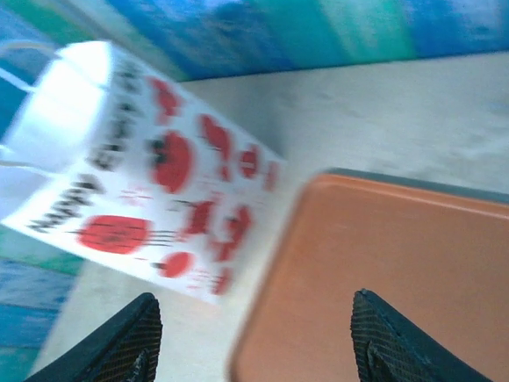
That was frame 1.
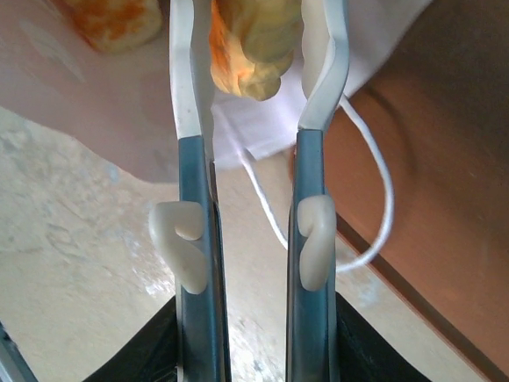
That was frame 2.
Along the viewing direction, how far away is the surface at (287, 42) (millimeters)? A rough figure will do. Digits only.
140
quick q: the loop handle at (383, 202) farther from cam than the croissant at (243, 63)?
Yep
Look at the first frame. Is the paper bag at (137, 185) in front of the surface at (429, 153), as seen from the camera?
Yep
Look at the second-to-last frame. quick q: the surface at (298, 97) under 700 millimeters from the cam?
Yep
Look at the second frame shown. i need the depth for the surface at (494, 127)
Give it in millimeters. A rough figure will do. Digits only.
209
